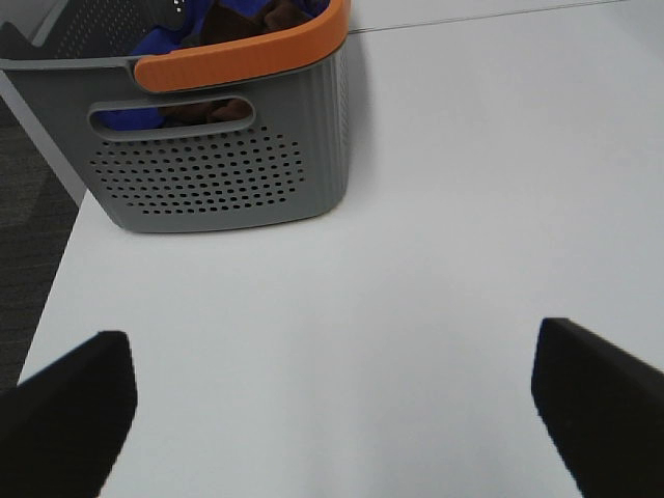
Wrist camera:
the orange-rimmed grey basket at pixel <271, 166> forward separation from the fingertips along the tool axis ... 12.2 in.
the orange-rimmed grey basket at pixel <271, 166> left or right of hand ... Left.
